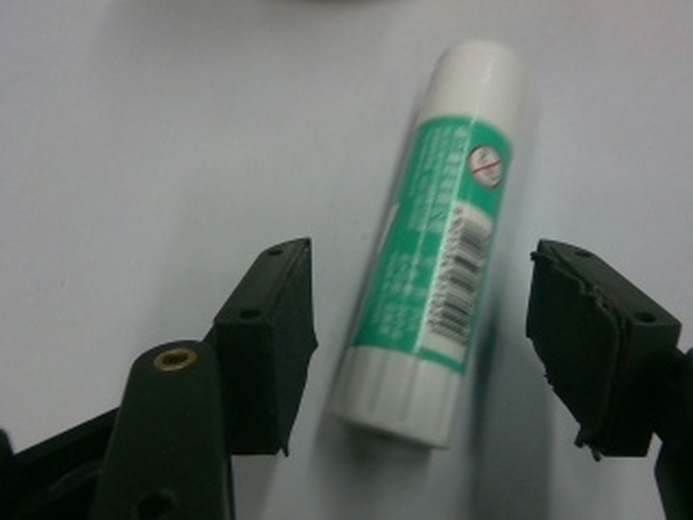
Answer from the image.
lens-to-surface at (x=655, y=163) distance ... 12 cm
dist the surface at (x=323, y=40) to the surface at (x=115, y=120) ... 8 cm
farther of the surface at (x=215, y=222) and the surface at (x=323, y=40) ... the surface at (x=323, y=40)
the surface at (x=351, y=98) depth value ... 15 cm
camera proximity the surface at (x=395, y=360) vs the surface at (x=98, y=408) ... the surface at (x=395, y=360)
distance from the surface at (x=395, y=360) to the surface at (x=98, y=408) ... 8 cm
distance from camera to the surface at (x=115, y=120) ... 16 cm
distance from the surface at (x=655, y=163) to the surface at (x=351, y=98) ... 9 cm
